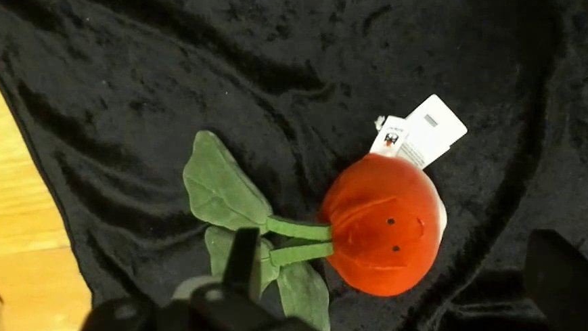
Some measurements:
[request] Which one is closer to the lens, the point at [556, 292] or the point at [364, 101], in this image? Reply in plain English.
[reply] Of the point at [364, 101] and the point at [556, 292], the one nearer the lens is the point at [556, 292].
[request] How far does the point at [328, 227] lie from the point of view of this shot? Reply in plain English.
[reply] Measured from the camera, the point at [328, 227] is 0.292 m away.
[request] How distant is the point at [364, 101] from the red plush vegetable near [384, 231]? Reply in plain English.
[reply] Taking depth into account, the red plush vegetable near [384, 231] and the point at [364, 101] are 0.086 m apart.
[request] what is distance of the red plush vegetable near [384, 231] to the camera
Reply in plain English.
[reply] By my estimate, the red plush vegetable near [384, 231] is 0.270 m from the camera.
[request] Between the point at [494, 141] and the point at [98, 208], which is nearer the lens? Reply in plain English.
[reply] When the point at [98, 208] and the point at [494, 141] are compared by distance to the camera, the closer is the point at [494, 141].
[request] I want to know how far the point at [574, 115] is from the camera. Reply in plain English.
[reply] From the viewpoint of this photo, the point at [574, 115] is 0.295 m away.
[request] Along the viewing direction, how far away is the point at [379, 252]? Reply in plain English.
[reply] The depth at the point at [379, 252] is 0.272 m.
